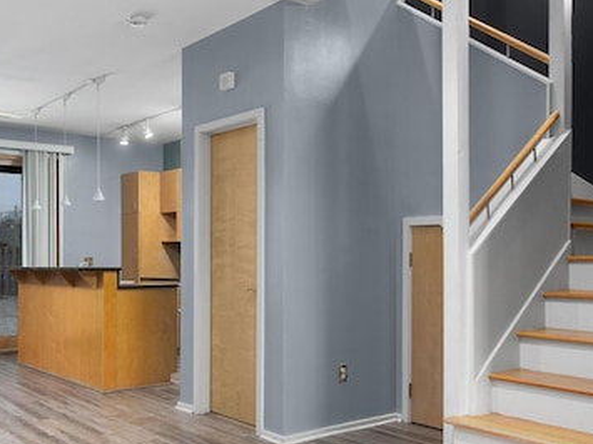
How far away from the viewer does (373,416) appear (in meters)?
4.69

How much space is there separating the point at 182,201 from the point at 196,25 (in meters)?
1.33

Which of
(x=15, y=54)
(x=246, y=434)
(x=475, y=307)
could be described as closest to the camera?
(x=475, y=307)

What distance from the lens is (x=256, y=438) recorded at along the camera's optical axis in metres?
4.25

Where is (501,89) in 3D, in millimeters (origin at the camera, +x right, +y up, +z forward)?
(1422, 925, 4846)

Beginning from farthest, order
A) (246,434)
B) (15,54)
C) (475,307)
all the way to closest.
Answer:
(15,54), (246,434), (475,307)

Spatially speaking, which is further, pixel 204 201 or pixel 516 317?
pixel 204 201

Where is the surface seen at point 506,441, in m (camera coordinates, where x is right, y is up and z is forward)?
(0.95, -1.00, 3.08)

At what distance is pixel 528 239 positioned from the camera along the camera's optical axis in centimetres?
391

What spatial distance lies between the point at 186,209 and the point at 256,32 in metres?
1.46

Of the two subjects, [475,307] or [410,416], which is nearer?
[475,307]

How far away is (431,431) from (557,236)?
153 cm

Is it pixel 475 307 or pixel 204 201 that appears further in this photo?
pixel 204 201

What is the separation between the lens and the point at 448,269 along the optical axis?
3526mm

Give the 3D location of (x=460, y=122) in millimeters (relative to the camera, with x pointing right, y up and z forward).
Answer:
(826, 505, 3505)

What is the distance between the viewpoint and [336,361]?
4.46m

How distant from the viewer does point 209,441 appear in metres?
4.15

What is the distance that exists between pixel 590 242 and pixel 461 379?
1.74m

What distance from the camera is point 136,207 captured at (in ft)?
26.9

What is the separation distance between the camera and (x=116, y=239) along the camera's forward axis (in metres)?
8.77

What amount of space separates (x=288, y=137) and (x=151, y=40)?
1.55 m

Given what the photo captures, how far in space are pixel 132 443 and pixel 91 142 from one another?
5591mm

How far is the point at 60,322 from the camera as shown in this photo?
6.28 meters
